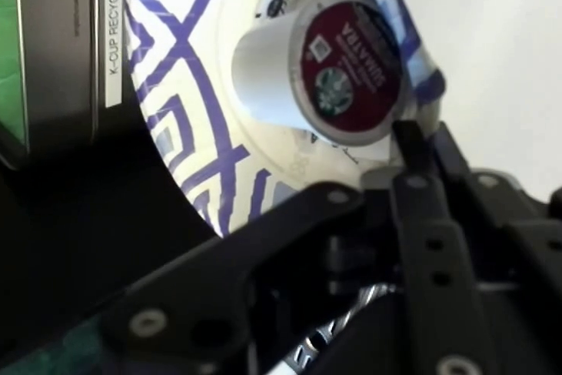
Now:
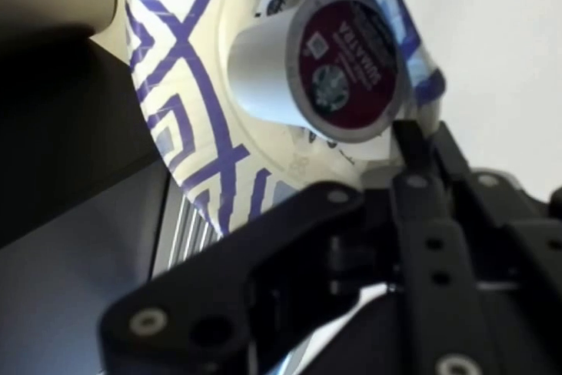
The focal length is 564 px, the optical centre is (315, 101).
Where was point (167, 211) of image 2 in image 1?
hidden
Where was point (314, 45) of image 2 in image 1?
moved
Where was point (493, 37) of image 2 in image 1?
[547, 114]
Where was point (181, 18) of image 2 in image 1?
moved
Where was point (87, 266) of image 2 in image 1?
hidden
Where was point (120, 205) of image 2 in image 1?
hidden
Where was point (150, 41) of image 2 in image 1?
moved
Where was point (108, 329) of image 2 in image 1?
on the gripper
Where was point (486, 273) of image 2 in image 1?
on the gripper
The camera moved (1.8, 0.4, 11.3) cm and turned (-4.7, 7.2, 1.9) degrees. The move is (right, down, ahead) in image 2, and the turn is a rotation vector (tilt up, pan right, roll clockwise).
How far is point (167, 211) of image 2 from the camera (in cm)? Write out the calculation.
In image 1: hidden, so can't triangulate
Depth by eye ≈ 37.8 cm
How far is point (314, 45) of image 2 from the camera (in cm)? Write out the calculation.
In image 1: it moved, so can't triangulate
Depth by eye ≈ 17.8 cm
